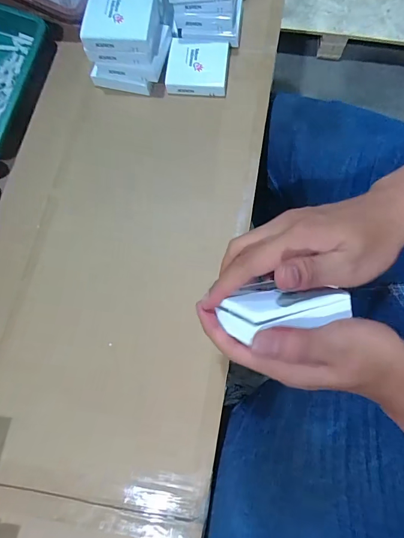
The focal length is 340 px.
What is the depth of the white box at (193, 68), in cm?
49.5
